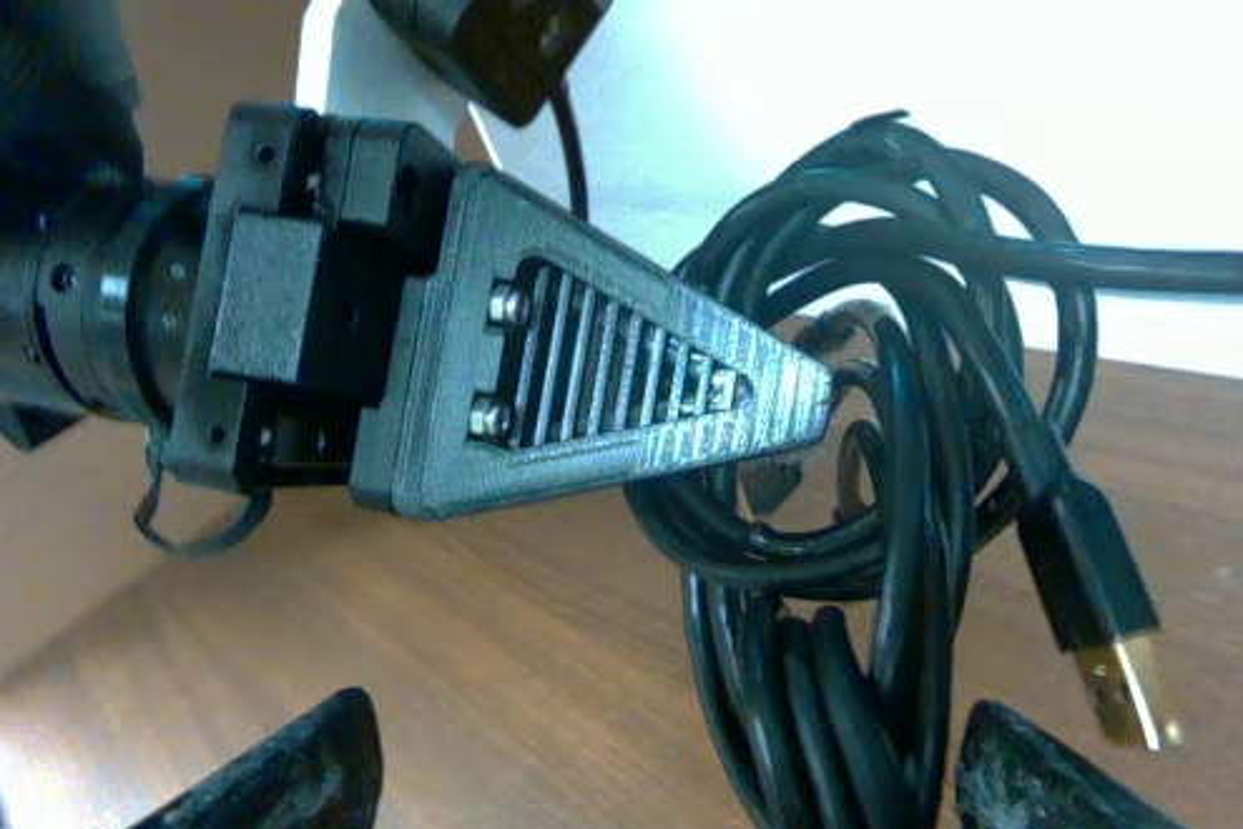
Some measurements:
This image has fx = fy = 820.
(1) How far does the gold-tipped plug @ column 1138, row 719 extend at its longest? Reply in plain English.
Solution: 0.5 inches.
